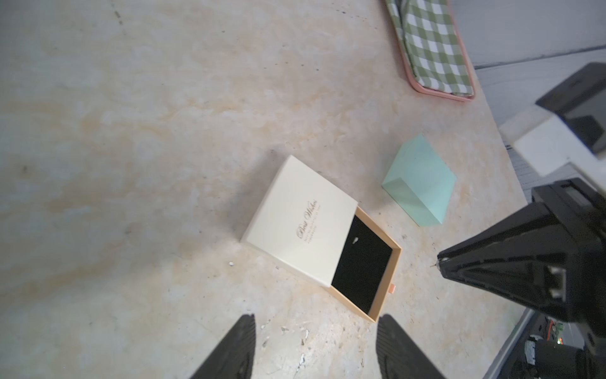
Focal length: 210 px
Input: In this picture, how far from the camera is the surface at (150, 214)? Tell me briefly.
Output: Roughly 0.180 m.
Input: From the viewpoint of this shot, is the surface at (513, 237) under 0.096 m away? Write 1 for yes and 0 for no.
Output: 0
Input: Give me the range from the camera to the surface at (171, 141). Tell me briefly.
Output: Roughly 0.199 m.
